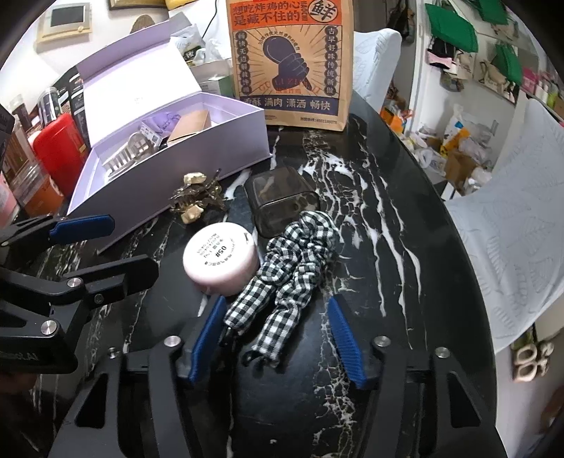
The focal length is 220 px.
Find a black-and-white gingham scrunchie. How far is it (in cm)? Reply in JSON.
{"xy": [296, 258], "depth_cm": 12.5}
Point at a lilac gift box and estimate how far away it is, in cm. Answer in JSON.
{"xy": [143, 80], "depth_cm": 26.9}
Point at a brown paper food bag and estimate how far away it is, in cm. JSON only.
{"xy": [273, 64], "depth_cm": 21.0}
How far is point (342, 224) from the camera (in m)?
0.164
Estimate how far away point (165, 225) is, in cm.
18.4
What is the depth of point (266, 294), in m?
0.118
